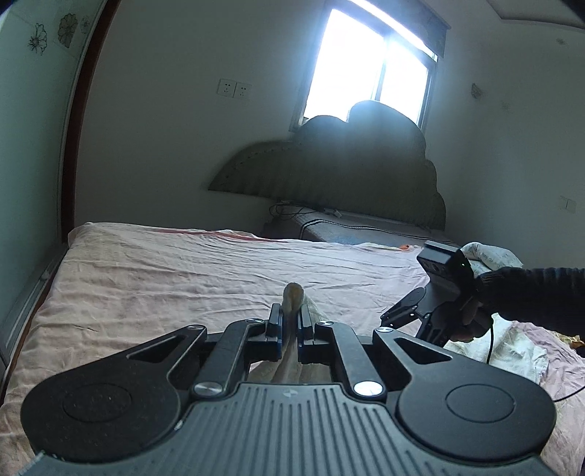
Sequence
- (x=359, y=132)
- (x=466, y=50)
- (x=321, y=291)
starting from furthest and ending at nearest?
(x=466, y=50), (x=359, y=132), (x=321, y=291)

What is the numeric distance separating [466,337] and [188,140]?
1.342 metres

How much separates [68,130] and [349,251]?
52.60 inches

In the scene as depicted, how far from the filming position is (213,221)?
1.416m

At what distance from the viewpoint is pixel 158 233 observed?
0.557m

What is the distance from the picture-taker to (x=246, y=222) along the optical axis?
1483mm

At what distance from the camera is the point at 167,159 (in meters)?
1.209

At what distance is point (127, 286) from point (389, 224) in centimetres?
187.1

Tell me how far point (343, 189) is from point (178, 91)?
1114 mm

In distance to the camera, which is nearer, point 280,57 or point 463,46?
point 280,57

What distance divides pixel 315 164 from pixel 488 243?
172.0cm

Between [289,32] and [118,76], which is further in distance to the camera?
[289,32]

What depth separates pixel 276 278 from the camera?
1.756ft

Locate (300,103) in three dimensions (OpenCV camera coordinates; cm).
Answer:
(6.3, -80.4, 140.4)

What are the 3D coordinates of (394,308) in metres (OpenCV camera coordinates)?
(0.168, 0.100, 0.405)

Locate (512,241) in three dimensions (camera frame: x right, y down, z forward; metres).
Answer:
(1.873, -0.033, 1.731)

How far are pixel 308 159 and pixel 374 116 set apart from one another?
56.5 cm

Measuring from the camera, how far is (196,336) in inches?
3.42

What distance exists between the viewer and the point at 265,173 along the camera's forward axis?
1.410 meters

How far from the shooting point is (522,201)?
165.0 centimetres

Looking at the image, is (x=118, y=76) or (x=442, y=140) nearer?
(x=118, y=76)

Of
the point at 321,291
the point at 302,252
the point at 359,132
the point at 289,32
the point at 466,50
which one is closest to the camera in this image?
the point at 321,291

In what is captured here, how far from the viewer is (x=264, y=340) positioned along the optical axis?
99 mm
